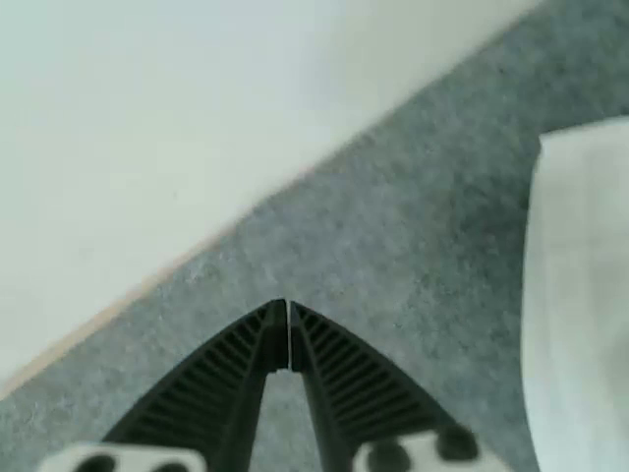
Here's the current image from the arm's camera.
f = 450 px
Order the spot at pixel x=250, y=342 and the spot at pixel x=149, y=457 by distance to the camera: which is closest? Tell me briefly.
The spot at pixel x=149, y=457 is the nearer one.
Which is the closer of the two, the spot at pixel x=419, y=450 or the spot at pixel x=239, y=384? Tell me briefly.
The spot at pixel x=419, y=450 is closer to the camera.
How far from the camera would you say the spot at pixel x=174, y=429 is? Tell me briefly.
Roughly 3.3 inches from the viewpoint.
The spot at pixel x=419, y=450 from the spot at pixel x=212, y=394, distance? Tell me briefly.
My estimate is 1.7 inches.
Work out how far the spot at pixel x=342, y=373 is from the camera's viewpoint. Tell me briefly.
The camera is 4.0 inches from the spot at pixel x=342, y=373.
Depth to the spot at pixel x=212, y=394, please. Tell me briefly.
It's 3.7 inches away.
